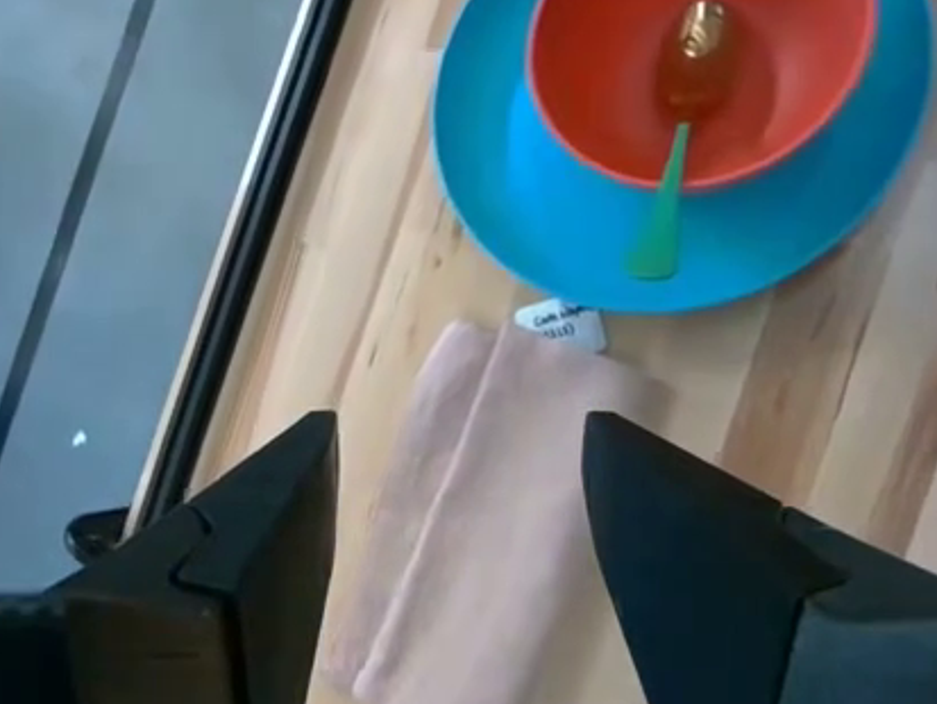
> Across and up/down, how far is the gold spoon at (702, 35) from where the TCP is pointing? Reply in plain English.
The offset is 142 millimetres to the right and 66 millimetres up.
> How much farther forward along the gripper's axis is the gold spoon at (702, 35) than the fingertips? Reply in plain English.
Looks like 313 millimetres.
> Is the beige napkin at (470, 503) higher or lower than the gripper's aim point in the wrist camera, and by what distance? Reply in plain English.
187 millimetres down in the tool frame.
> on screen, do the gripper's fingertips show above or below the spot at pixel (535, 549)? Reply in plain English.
In the frame, the gripper's fingertips are above the spot at pixel (535, 549).
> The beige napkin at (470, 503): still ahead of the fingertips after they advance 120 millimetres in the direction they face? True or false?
True.
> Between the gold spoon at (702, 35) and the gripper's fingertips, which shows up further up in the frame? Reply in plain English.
In the frame, the gold spoon at (702, 35) appears further up.
